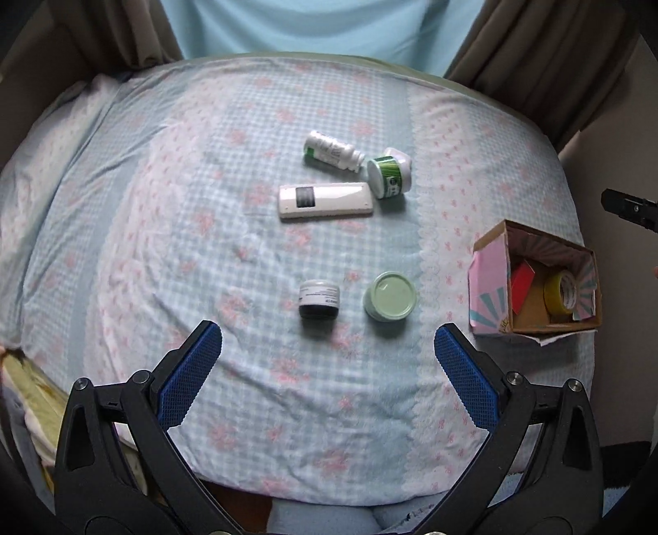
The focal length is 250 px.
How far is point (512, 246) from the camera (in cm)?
37.2
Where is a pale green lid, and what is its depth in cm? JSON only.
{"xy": [394, 296], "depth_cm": 33.7}
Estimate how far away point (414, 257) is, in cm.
39.7
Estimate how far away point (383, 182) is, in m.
0.382
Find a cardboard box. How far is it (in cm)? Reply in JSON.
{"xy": [492, 316], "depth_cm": 31.5}
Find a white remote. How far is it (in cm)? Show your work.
Pixel: (344, 197)
Edge pixels: (278, 202), (371, 197)
Size in pixels = √((371 - 278)² + (202 - 197)²) = 93 px
Actual size ≈ 15.2 cm
Depth = focal length · actual size / size in pixels = 250 · 15.2 / 93 = 40.9 cm
